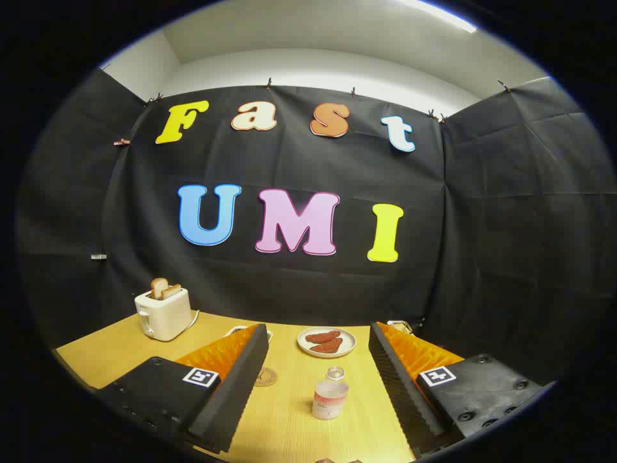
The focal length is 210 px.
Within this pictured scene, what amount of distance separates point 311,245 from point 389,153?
0.654m

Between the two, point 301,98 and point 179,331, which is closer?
point 179,331

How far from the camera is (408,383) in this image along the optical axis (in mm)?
58

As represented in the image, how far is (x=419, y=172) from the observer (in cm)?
94.3

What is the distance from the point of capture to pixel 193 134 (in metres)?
0.881

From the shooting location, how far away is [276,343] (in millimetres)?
590

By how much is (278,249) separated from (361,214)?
40.0 cm

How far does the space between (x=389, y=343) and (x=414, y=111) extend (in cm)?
141.9

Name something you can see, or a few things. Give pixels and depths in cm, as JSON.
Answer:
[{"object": "round coaster", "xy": [267, 377], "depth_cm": 39.9}, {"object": "white toaster", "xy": [163, 313], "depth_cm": 48.0}, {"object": "white plate", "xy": [327, 342], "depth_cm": 59.4}]

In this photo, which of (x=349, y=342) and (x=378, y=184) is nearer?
(x=349, y=342)

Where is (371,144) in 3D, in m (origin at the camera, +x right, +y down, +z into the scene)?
(0.307, -0.503, 0.935)

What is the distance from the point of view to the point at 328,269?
0.880 m

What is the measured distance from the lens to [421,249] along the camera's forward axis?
3.000ft

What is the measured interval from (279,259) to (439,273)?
2.605 feet

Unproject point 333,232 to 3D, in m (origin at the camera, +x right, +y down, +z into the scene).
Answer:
(0.105, 0.004, 0.891)

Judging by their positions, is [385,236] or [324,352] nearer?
[324,352]

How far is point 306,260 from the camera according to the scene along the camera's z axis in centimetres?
87.7

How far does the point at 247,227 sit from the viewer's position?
34.25 inches
